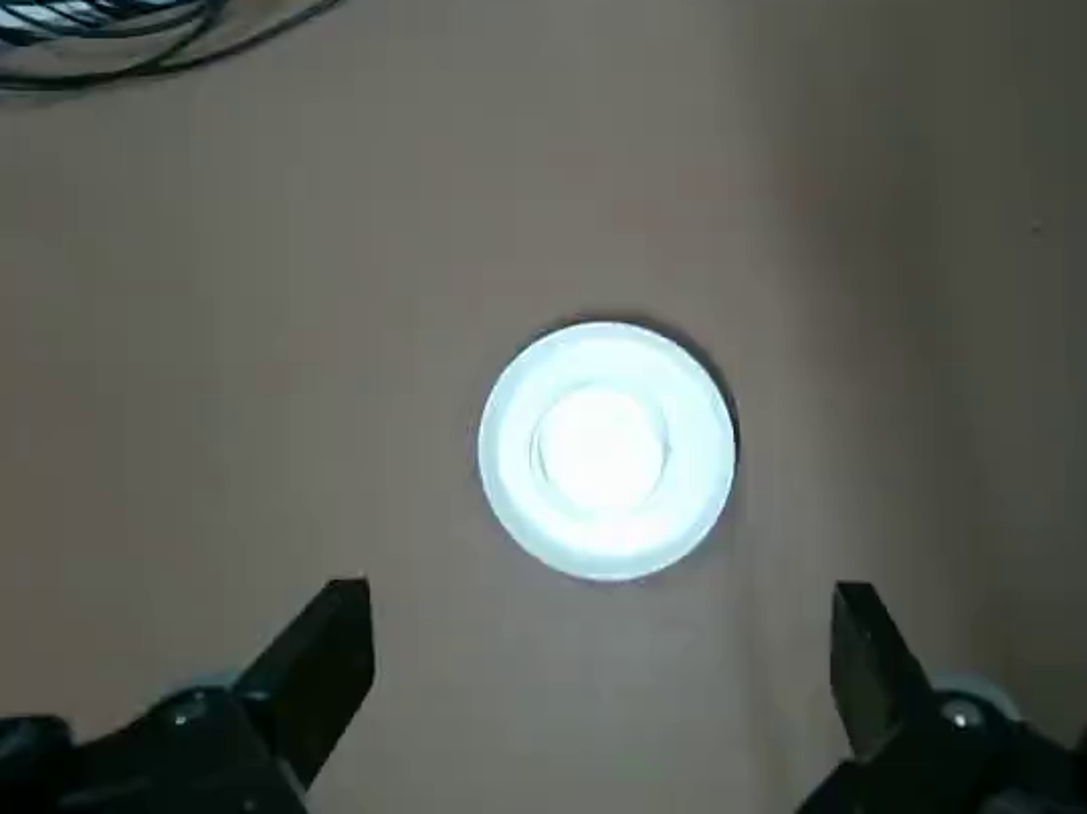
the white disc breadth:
19 cm
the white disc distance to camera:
58 cm
